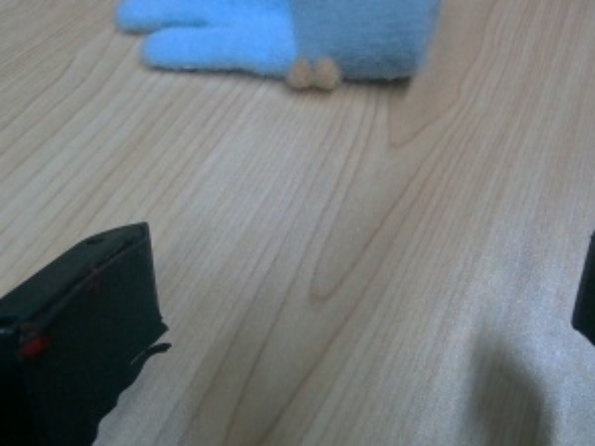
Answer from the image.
Farther one, the spot at pixel (156, 396) or the spot at pixel (311, 160)? Return JSON. Answer: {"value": "spot at pixel (311, 160)"}
What is the distance between the camera and the spot at pixel (182, 267) (cm)? Return JSON. Answer: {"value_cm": 12.4}
Need depth of the spot at pixel (466, 95) from the camera. Answer in cm. Return JSON. Answer: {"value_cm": 15.1}
